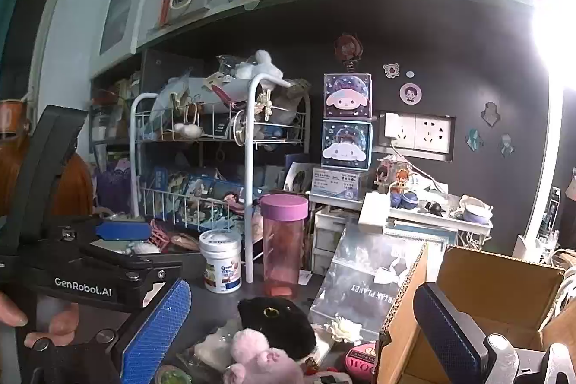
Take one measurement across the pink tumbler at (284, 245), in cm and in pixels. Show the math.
Actual size ≈ 5.8 cm
Edges: (263, 245), (302, 245)
Size in the image = 302 − 263 = 39 px
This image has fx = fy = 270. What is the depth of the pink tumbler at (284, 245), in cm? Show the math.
Distance from the camera = focal length × actual size / size in the image = 270 × 5.8 / 39 = 40.2 cm
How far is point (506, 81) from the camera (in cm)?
40.3
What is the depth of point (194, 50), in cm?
61.0
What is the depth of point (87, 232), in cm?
17.3
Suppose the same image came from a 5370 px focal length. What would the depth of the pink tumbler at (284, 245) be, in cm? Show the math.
Distance from the camera = focal length × actual size / size in the image = 5370 × 5.8 / 39 = 798.6 cm
